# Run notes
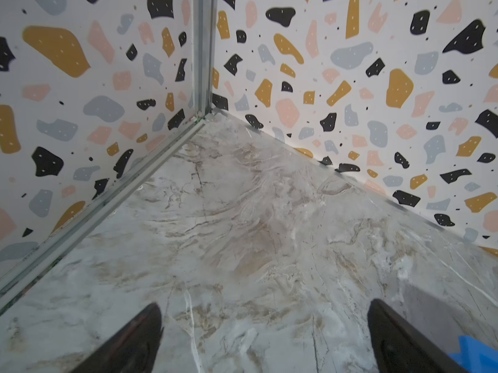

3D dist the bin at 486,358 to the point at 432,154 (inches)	12.6
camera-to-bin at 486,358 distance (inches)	7.3
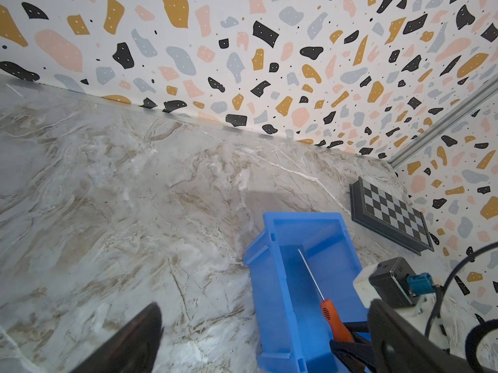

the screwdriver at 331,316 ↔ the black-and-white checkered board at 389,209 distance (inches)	16.4
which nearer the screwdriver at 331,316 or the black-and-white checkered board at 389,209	screwdriver
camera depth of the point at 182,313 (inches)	11.6
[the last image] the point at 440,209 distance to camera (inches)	26.1
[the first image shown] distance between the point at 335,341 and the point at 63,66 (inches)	18.3
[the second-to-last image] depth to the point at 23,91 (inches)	9.5
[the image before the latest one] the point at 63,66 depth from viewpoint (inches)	10.4
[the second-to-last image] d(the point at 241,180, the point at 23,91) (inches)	11.3
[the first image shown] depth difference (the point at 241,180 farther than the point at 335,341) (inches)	5.2
